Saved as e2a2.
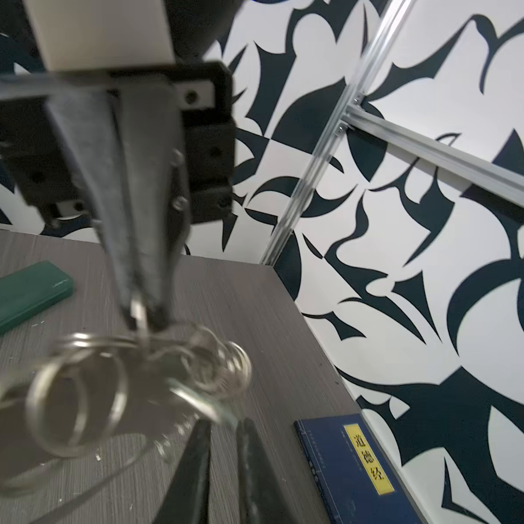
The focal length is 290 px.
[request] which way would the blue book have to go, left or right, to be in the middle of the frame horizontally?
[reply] left
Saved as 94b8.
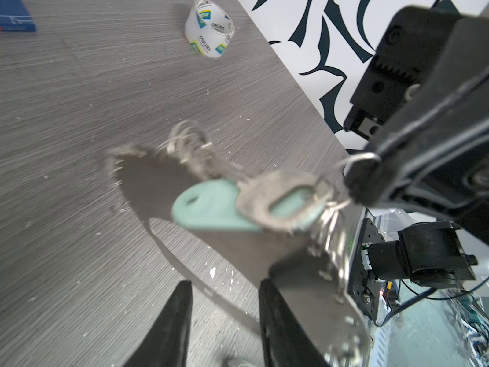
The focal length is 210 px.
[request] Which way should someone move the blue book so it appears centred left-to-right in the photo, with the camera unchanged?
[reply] right
